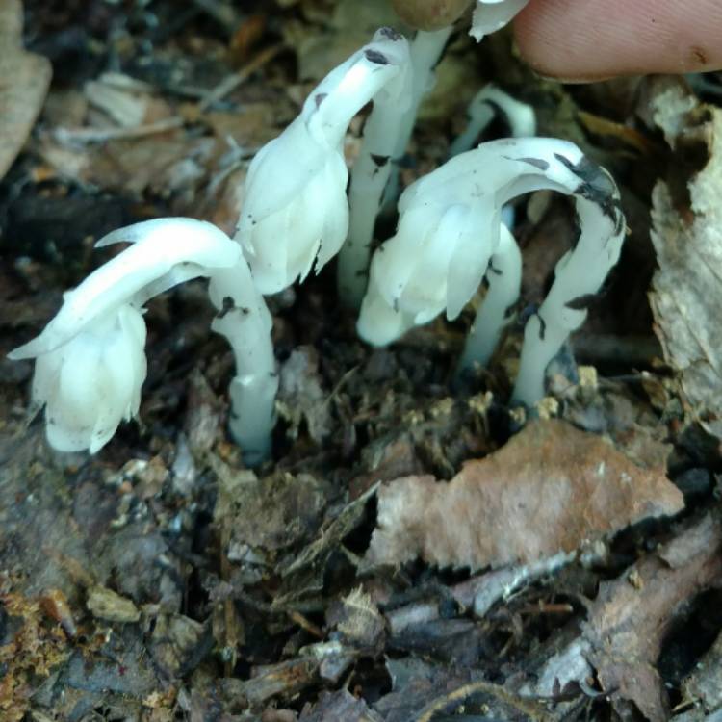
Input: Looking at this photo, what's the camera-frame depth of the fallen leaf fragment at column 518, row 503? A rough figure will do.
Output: 15 cm
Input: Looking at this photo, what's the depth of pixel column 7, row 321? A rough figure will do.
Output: 16 cm
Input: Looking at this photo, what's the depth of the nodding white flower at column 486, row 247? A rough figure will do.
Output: 14 cm
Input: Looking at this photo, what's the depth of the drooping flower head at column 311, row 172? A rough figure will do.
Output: 13 cm
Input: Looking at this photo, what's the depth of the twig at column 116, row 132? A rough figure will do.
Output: 19 cm
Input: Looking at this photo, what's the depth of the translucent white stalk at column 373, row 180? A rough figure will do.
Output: 16 cm
